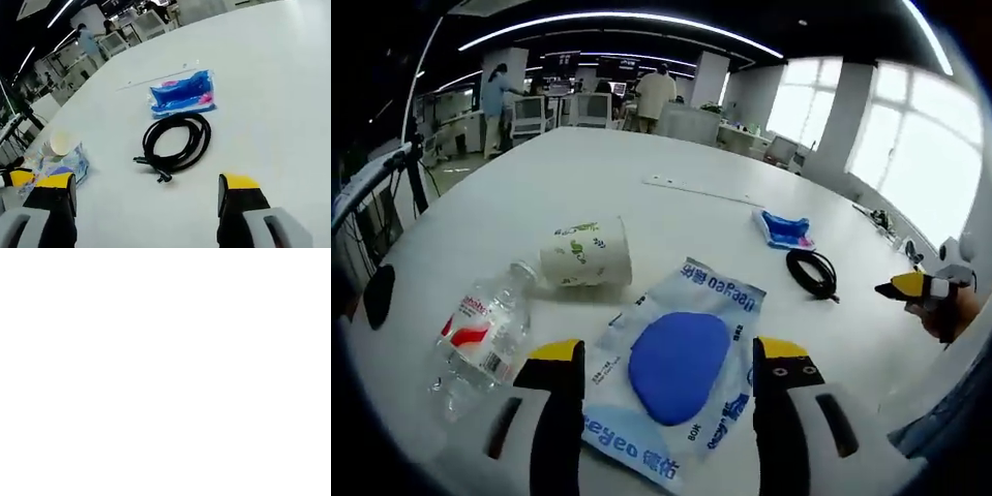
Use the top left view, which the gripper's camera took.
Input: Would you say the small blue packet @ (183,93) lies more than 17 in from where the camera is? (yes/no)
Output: No.
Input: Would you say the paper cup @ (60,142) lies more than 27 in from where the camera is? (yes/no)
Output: No.
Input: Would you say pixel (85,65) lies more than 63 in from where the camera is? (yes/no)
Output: Yes.
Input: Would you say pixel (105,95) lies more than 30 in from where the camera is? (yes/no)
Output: No.
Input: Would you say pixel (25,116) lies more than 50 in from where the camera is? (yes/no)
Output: No.
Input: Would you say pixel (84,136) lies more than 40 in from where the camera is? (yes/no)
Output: No.
